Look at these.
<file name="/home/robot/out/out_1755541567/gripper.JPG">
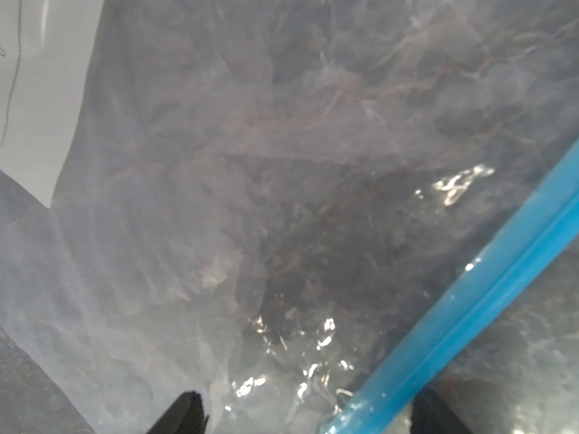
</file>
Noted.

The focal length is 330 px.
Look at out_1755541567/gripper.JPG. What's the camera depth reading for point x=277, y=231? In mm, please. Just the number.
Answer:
104
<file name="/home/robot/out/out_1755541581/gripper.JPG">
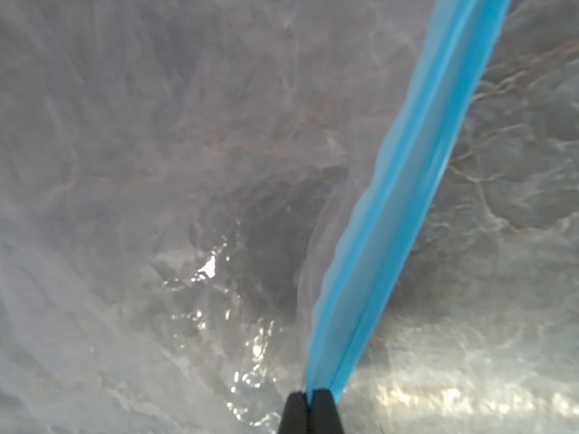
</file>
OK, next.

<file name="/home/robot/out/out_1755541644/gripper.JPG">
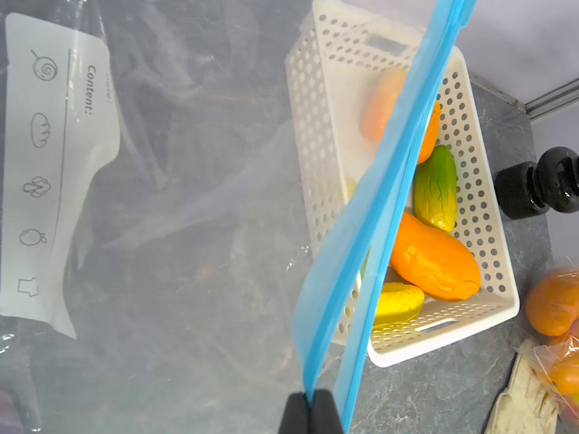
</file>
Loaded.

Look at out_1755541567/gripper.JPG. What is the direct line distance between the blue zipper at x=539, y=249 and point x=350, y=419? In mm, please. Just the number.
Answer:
71
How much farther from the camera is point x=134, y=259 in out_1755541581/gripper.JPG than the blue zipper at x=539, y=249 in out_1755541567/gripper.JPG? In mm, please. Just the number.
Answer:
36
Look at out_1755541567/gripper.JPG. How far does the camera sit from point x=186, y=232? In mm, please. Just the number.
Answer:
116
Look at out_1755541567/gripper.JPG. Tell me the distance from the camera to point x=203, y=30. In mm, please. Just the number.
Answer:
103
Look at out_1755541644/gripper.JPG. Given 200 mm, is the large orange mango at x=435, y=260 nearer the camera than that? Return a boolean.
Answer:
False
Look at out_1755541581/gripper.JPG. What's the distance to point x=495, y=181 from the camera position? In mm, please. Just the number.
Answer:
84
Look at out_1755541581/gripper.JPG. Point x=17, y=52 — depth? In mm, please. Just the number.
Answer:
106
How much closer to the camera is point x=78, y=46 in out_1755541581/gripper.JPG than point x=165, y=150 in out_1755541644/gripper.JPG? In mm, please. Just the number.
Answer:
211
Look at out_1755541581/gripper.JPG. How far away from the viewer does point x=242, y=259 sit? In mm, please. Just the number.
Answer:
104
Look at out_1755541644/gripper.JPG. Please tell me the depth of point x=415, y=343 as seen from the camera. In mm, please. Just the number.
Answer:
297
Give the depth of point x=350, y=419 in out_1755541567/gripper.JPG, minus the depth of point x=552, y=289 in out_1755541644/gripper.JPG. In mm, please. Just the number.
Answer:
-427
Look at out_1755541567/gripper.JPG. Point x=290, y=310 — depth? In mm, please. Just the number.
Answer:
106
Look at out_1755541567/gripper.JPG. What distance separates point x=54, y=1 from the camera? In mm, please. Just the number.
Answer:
122
